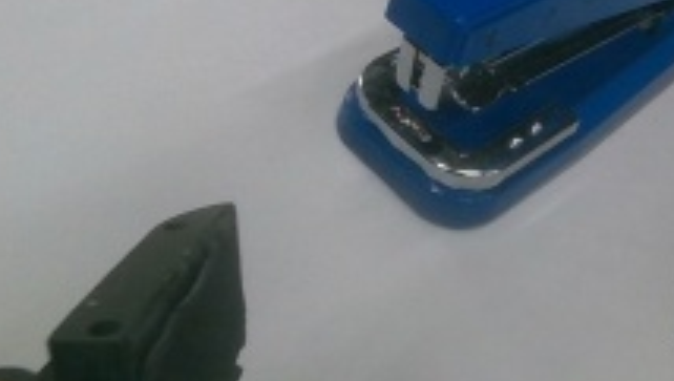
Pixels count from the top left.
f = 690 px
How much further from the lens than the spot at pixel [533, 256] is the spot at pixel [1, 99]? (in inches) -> 1.1
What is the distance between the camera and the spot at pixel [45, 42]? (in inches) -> 8.8
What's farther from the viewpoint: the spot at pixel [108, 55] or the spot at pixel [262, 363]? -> spot at pixel [108, 55]
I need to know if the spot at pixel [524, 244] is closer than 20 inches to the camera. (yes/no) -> yes
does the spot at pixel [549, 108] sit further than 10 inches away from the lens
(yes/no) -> no
